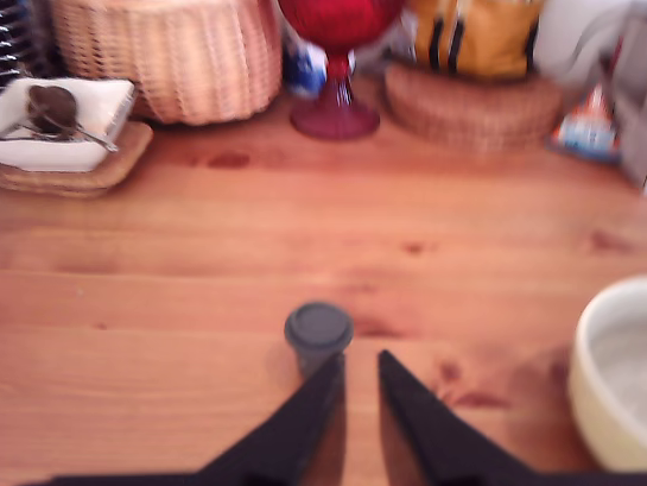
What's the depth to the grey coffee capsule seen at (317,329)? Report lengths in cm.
28.8 cm, roughly.
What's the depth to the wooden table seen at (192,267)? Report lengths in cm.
39.0 cm, roughly.
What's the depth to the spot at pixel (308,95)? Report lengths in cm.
61.2 cm, roughly.
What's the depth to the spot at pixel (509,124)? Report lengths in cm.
52.4 cm, roughly.
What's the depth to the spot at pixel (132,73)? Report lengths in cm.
48.9 cm, roughly.
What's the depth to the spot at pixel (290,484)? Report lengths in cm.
7.7 cm, roughly.
